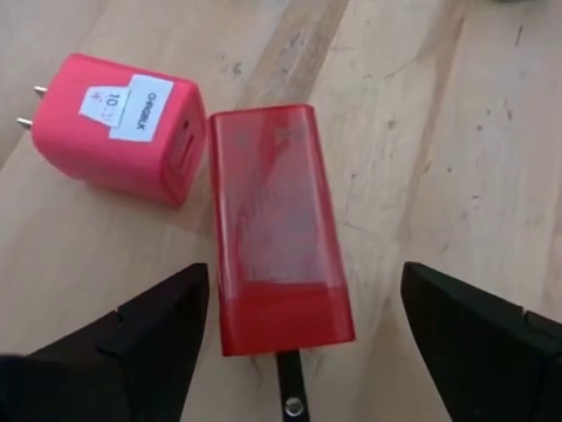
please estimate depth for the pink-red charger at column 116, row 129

roughly 98 millimetres

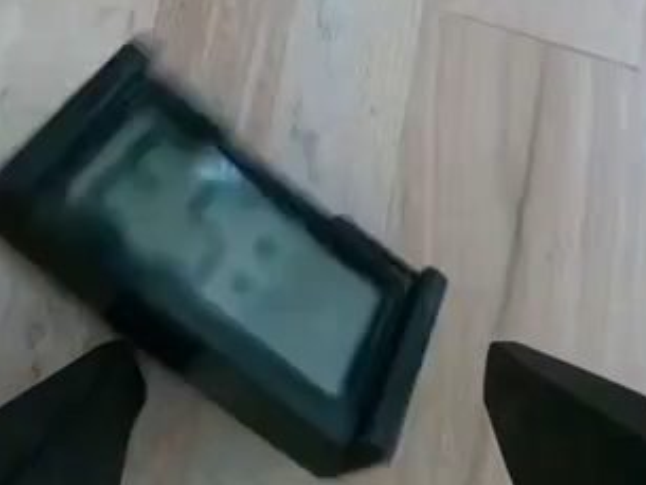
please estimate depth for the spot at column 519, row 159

roughly 123 millimetres

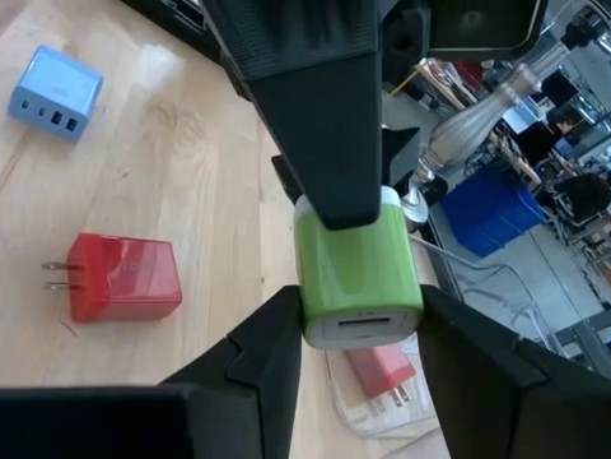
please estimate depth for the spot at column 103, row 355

roughly 228 millimetres

